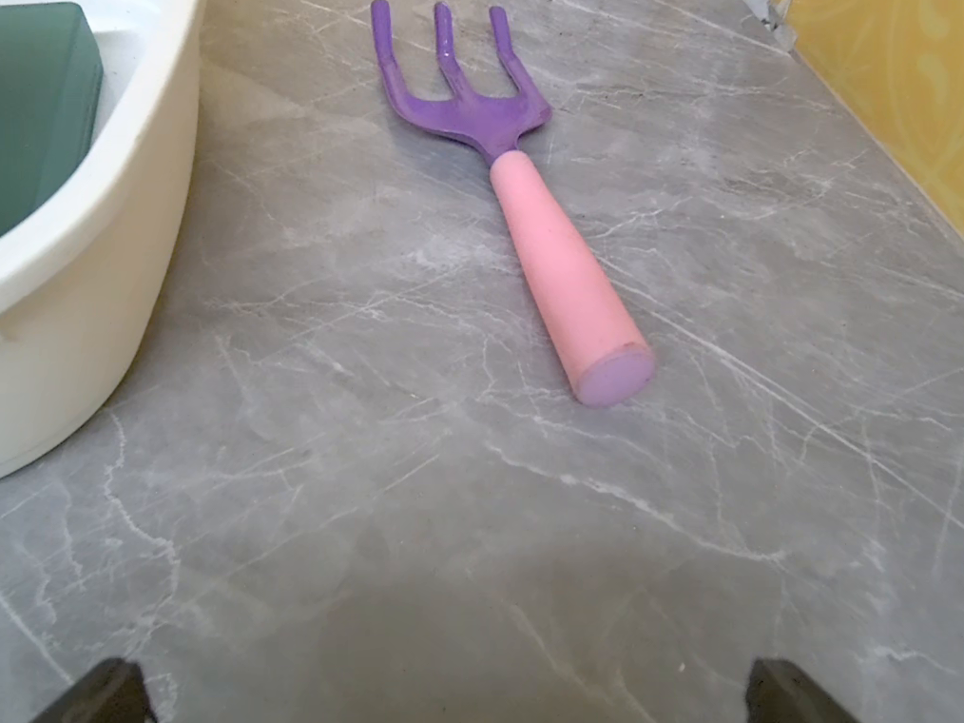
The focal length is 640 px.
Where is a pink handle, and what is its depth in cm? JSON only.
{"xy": [602, 350], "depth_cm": 19.0}
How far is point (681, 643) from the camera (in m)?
0.165
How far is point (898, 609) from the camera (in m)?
0.174
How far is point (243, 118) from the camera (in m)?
0.286
